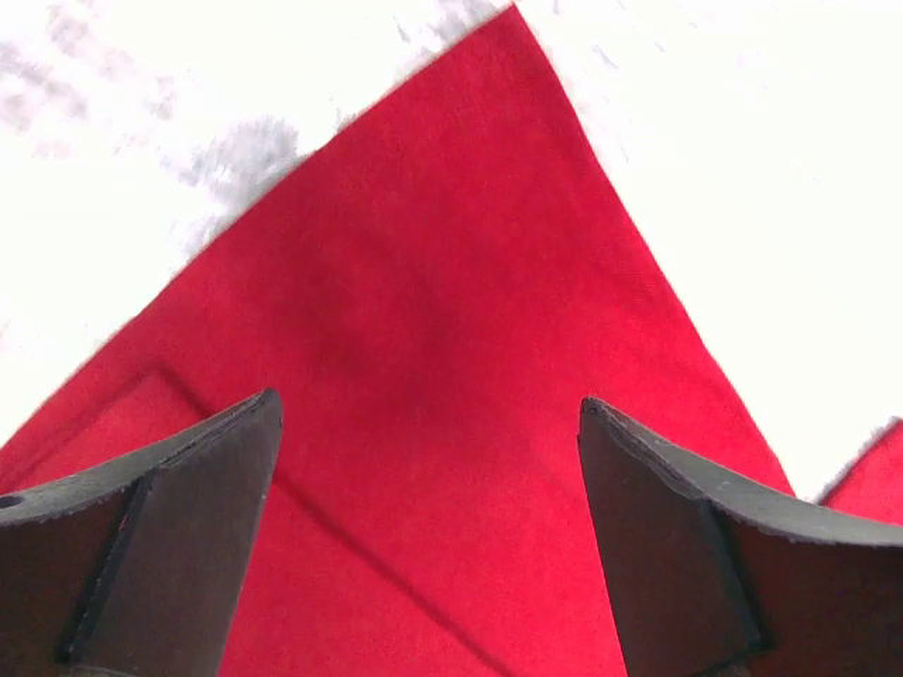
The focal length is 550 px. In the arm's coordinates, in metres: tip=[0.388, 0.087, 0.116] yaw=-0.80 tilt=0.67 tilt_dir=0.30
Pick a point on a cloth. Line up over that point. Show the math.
Cloth: at (446, 278)
Where the gripper would land: (359, 317)
Error right in the picture ≈ 0.039 m
Error up in the picture ≈ 0.015 m
Picture right, in the arm's axes = (cos(yaw), sin(yaw)) = (cos(-0.80), sin(-0.80)) = (0.697, -0.717)
Picture up, in the arm's axes = (-sin(yaw), cos(yaw)) = (0.717, 0.697)
Move = error right × picture right + error up × picture up = 0.039 × (0.697, -0.717) + 0.015 × (0.717, 0.697) = (0.038, -0.018) m
New position = tip + move = (0.388, 0.087) + (0.038, -0.018) = (0.426, 0.069) m
Distance to move = √(0.038² + (-0.018)²) = 0.042 m
Lined up before moving (within 0.02 m)? 0.042 ≥ 0.02, so no
